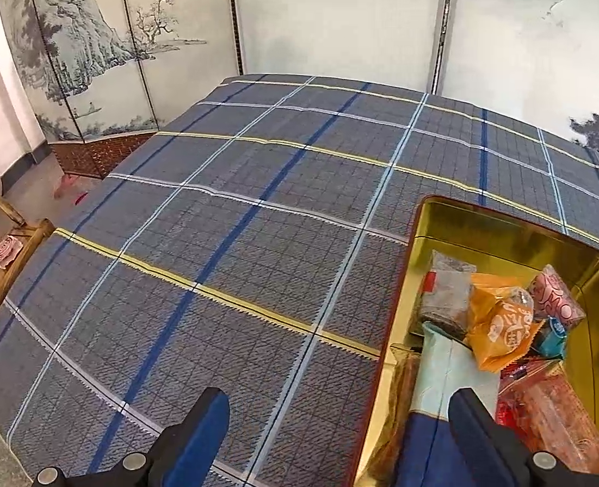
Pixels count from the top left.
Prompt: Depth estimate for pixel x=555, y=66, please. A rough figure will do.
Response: ~47 cm

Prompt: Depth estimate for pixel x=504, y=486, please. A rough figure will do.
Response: ~5 cm

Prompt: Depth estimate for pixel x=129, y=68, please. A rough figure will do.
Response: ~101 cm

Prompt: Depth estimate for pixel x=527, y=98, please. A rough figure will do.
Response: ~55 cm

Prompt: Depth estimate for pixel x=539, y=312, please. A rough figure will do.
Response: ~20 cm

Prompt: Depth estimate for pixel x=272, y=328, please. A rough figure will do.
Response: ~23 cm

